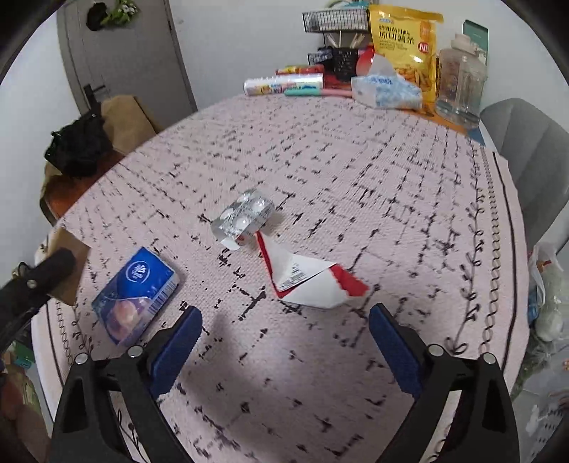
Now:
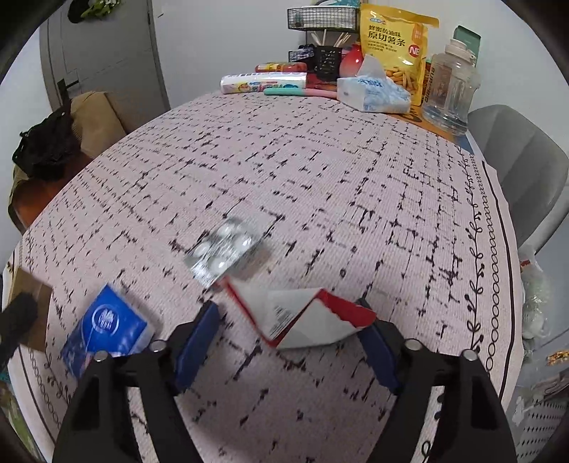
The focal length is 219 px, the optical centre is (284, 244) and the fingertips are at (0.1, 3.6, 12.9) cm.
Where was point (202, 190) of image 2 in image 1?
[227, 176]
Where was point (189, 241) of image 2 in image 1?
[214, 215]
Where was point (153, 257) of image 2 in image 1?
[183, 227]
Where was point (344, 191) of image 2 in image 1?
[348, 175]
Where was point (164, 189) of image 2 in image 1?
[194, 177]
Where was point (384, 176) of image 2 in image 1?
[387, 162]
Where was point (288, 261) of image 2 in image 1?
[295, 227]
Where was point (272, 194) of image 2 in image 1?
[286, 178]
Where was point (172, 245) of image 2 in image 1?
[200, 218]
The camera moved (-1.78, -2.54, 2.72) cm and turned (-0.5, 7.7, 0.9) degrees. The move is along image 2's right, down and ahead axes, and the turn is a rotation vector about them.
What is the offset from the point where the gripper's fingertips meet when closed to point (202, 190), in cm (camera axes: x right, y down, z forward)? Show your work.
Match in image 1: (227, 176)
Lens distortion: small
Corrected for the turn = (227, 176) rotated by (0.5, -7.7, -0.9) degrees = (193, 172)
Disparity in y = 172 − 190 = -18 px
Pixels from centre = 172 − 244 = -72 px
Depth = (focal length × move down − pixels from centre × move ahead) / disparity = (219 × (-2.54) − (-72) × 2.72) / (-18) = (-556.26 − (-195.84)) / (-18) = -360.42 / (-18) = 20.0 cm
Right of the camera ≈ -8.1 cm
Down from the camera ≈ -5.3 cm
Offset = (right, down, depth) − fingertips = (-8.1, -5.3, 20.0) − (0.1, 3.6, 12.9) = (-8.2, -8.9, 7.1) cm
Between the fingers? no
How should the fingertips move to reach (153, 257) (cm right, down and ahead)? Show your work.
Match in image 1: (183, 227)
Lens distortion: too large to triangulate
Estimated depth ≈ 14.8 cm
Right of the camera ≈ -10.2 cm
Down from the camera ≈ 1.0 cm
Offset = (right, down, depth) − fingertips = (-10.2, 1.0, 14.8) − (0.1, 3.6, 12.9) = (-10.3, -2.6, 1.9) cm
Between the fingers? no
